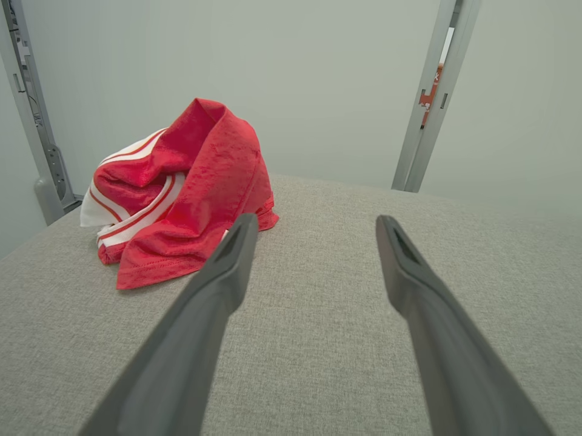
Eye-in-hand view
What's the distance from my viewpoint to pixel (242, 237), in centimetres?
9.4 cm
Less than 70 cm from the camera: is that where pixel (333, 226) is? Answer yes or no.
yes
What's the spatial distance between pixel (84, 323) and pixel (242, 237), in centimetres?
21.2 cm
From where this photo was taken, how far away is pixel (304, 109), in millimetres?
717 mm
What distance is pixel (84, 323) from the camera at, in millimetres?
231 mm
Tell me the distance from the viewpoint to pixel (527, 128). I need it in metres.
0.666 m
